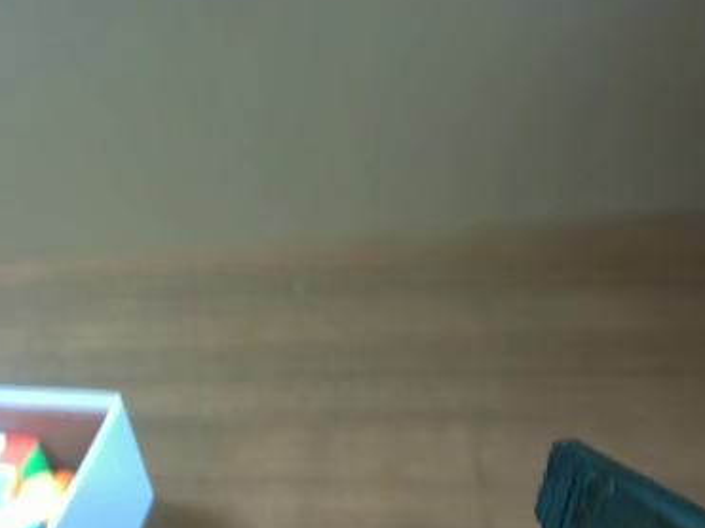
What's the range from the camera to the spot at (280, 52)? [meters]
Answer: approximately 0.578m
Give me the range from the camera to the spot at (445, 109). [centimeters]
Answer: approximately 61.6cm
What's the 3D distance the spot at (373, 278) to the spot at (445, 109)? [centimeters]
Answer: approximately 17.9cm
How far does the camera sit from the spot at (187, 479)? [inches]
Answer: approximately 16.4in
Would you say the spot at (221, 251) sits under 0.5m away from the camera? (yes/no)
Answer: no
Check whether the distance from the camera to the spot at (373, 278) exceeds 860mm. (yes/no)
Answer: no
